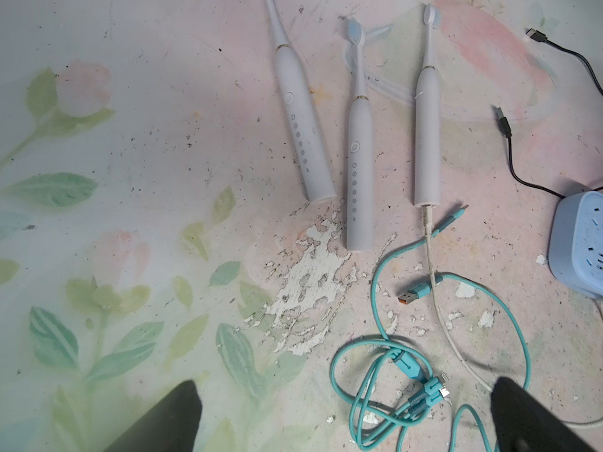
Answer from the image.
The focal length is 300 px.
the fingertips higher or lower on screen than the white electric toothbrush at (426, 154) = lower
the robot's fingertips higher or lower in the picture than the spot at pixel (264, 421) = higher
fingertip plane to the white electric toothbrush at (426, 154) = 21.4 cm
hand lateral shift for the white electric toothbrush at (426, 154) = right by 7.8 cm
